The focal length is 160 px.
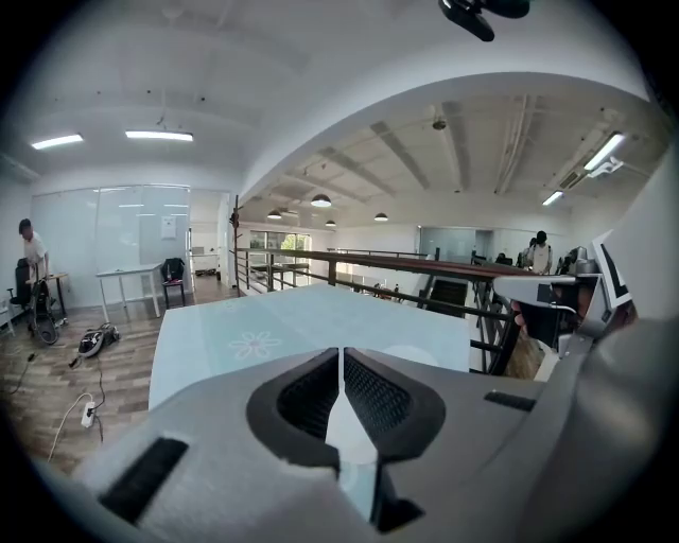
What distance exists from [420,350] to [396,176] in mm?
6020

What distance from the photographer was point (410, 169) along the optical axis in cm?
416.0

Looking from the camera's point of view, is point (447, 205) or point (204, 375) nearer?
point (204, 375)

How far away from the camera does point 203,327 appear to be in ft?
1.533

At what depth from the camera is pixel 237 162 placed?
10.211ft

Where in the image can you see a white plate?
[351, 439]

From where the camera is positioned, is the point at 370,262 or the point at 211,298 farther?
the point at 211,298

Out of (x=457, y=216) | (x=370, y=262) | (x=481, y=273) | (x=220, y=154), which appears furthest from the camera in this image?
(x=457, y=216)

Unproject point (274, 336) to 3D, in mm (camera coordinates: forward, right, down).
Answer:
(481, -211, 217)

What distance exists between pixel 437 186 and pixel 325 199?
4423 millimetres

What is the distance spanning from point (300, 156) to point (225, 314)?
187.4cm

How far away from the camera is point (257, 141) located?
8.304 ft

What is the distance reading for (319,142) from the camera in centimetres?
138.5

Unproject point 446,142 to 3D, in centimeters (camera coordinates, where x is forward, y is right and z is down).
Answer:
(249.9, 228.2, -272.8)

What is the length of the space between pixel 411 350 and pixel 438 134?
14.395 ft

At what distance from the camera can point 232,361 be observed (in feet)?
1.118

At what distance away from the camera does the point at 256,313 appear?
0.642 m

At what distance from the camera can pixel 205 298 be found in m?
2.792
